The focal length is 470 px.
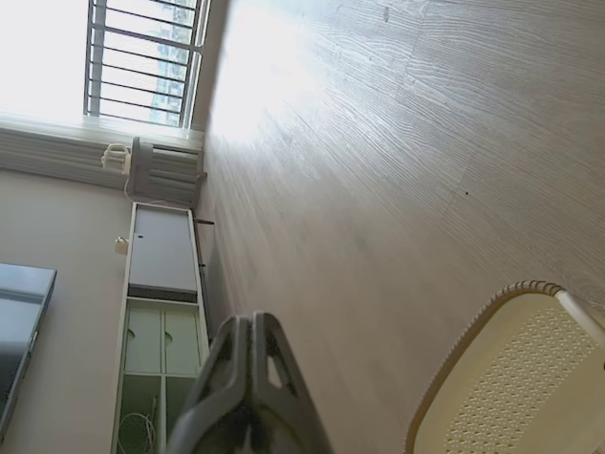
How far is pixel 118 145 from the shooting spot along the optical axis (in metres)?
3.088

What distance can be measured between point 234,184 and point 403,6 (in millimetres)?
1486

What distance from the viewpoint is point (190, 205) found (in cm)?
319.5

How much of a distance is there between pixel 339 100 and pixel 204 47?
2.426 m

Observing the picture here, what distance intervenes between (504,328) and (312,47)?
4.076 feet

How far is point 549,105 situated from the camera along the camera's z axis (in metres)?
0.630

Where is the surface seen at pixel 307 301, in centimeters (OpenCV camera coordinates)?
(1.2, 20.7, 130.3)

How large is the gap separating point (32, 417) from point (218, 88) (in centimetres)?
231.1

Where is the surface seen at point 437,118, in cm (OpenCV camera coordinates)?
(22.8, -18.4, 84.6)

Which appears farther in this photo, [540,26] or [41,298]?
[41,298]

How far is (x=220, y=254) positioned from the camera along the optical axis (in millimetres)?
2476

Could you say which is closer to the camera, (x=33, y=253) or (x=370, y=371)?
(x=370, y=371)

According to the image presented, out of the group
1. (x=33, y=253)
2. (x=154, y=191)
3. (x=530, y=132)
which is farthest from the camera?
(x=154, y=191)

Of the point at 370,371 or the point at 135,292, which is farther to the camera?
the point at 135,292

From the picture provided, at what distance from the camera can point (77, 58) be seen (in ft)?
10.976

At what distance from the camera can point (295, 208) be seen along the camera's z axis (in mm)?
1465

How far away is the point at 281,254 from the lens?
1.561 m

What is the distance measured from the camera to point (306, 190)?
1402 millimetres

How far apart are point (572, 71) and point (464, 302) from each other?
335mm

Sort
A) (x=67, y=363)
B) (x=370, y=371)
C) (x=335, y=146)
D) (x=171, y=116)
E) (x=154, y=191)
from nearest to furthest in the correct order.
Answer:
(x=370, y=371), (x=335, y=146), (x=67, y=363), (x=154, y=191), (x=171, y=116)

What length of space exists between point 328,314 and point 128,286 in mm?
1113

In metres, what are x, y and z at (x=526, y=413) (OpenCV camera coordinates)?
(0.234, 0.197, 0.512)

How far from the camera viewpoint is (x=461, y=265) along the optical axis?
0.745 meters
